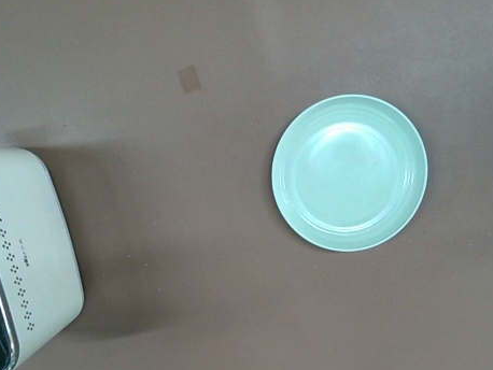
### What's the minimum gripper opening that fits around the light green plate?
0.197 m

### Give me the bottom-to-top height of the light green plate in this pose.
0.017 m

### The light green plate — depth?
0.547 m

